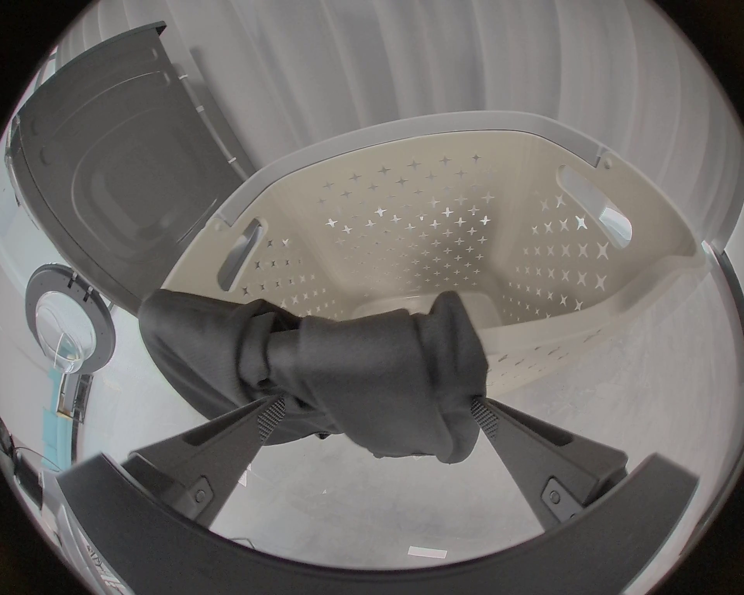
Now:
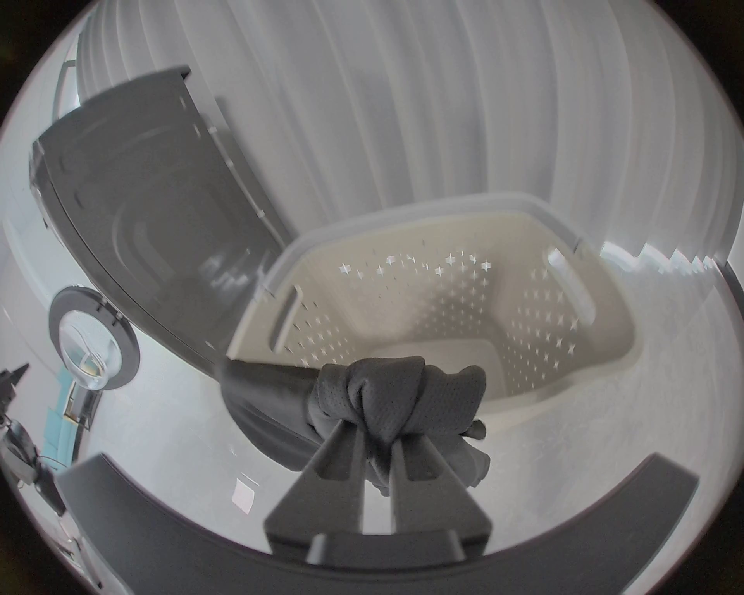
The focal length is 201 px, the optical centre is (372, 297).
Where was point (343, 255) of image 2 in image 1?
[318, 183]
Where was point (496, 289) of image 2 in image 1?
[499, 230]
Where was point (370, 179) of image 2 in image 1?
[354, 122]
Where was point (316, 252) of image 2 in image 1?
[285, 180]
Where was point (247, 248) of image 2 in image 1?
[215, 196]
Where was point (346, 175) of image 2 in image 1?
[327, 116]
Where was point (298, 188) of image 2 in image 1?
[275, 135]
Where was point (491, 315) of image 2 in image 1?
[491, 263]
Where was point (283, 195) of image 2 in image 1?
[259, 143]
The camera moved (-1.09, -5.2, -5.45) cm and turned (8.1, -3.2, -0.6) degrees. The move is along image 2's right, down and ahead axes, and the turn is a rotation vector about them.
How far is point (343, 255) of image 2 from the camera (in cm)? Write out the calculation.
Same point in image 1: (318, 183)
Lens distortion: too large to triangulate
Estimated depth ≈ 32.9 cm
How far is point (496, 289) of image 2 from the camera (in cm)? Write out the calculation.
Same point in image 1: (499, 230)
Lens distortion: too large to triangulate
Estimated depth ≈ 33.4 cm
